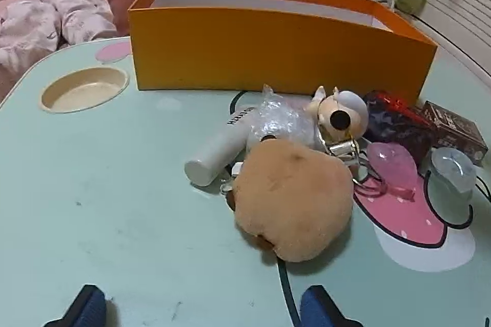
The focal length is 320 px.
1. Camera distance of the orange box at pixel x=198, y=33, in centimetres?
18.8 cm
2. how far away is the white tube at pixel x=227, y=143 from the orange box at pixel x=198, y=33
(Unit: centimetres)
9.0 cm
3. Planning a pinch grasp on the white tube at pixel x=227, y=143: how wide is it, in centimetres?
1.6 cm
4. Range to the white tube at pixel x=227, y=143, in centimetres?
15.9 cm
